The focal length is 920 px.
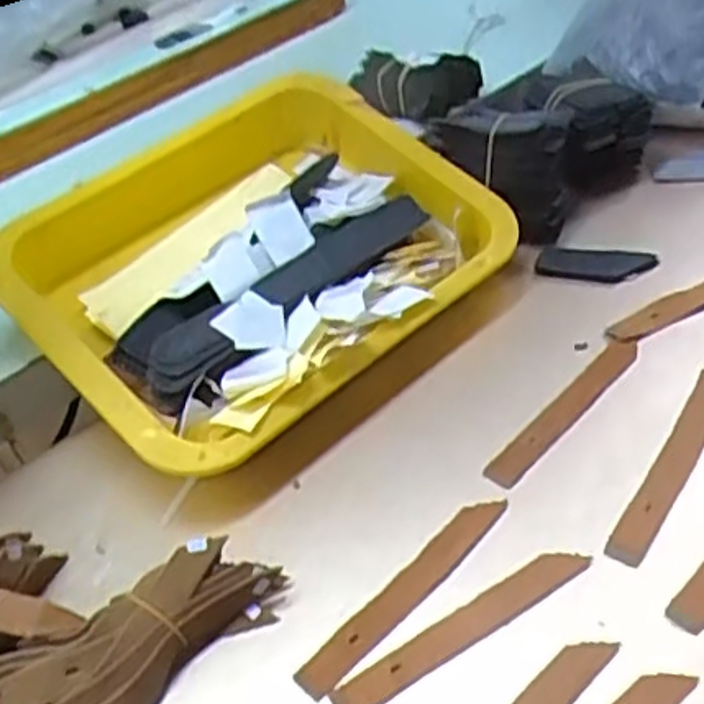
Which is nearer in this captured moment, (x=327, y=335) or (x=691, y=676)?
(x=691, y=676)

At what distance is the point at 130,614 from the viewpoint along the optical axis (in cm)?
38.4

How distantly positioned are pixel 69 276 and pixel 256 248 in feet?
0.36

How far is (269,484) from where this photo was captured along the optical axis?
1.502 feet

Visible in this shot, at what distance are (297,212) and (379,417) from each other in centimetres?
14.4

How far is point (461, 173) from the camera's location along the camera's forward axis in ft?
1.82

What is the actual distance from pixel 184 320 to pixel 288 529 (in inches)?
5.36

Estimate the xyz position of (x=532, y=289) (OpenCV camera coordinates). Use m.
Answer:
(0.106, -0.037, 0.540)

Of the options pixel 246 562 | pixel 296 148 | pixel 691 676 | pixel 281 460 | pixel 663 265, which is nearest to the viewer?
pixel 691 676

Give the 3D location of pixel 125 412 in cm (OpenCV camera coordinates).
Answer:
(-10.9, 2.9, 45.0)

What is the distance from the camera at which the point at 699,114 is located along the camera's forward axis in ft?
2.03

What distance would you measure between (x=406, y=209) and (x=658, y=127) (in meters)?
0.20

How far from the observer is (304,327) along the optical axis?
19.17 inches

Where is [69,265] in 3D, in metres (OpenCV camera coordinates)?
(-0.162, -0.050, 0.537)

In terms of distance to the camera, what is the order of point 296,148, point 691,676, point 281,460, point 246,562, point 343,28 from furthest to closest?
1. point 343,28
2. point 296,148
3. point 281,460
4. point 246,562
5. point 691,676

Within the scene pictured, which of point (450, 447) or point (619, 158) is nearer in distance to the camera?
point (450, 447)

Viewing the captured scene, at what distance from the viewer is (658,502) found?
1.358ft

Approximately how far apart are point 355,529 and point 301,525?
0.090ft

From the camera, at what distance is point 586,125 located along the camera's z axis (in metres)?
0.57

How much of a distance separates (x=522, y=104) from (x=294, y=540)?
360mm

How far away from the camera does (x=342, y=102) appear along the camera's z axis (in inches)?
23.35

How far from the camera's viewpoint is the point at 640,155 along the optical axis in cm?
60.1
